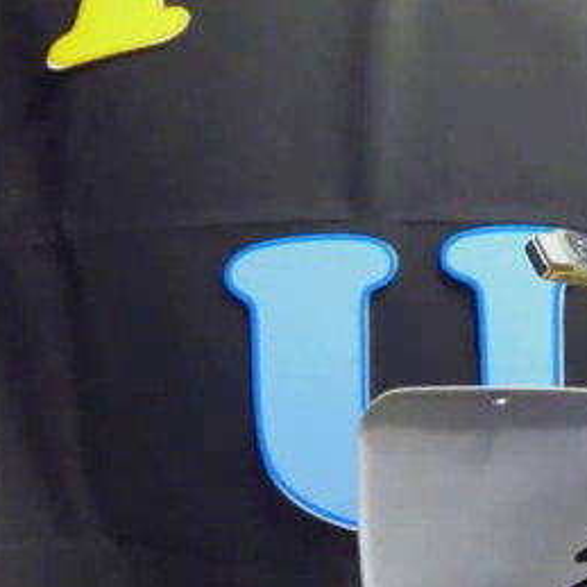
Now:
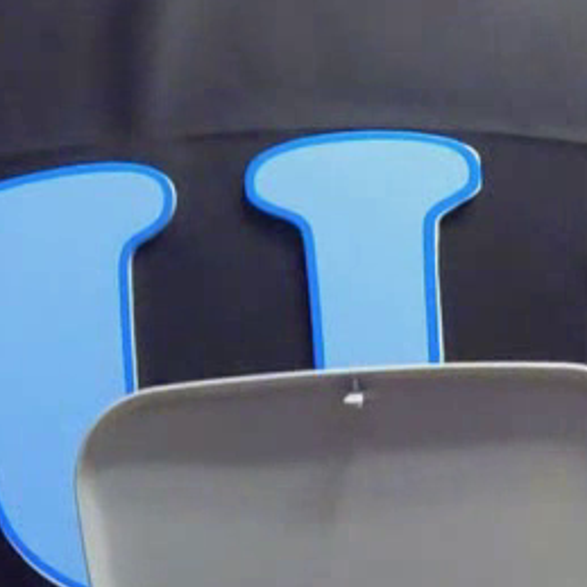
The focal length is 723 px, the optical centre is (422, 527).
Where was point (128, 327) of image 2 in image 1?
[364, 345]
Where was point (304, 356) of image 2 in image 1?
[476, 376]
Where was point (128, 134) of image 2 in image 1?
[364, 215]
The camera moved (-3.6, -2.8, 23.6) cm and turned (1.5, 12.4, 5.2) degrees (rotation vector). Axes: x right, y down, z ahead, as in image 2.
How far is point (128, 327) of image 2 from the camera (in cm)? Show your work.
Same point in image 1: (364, 345)
Lens distortion: too large to triangulate
Depth ≈ 37.2 cm
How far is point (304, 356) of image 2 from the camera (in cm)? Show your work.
Same point in image 1: (476, 376)
Lens distortion: too large to triangulate
Depth ≈ 39.1 cm
